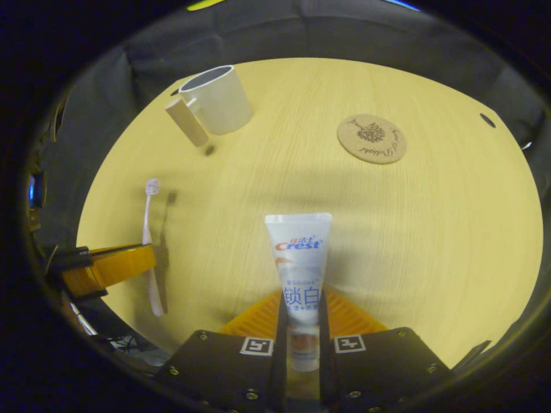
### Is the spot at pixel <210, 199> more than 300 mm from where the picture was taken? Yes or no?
No.

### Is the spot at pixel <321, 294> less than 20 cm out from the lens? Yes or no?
Yes.

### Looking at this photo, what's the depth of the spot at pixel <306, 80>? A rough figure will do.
29 cm.

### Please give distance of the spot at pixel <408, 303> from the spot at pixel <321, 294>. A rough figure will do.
11 cm.

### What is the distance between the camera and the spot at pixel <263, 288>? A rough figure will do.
17 cm.

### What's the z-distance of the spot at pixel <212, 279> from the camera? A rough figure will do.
18 cm.

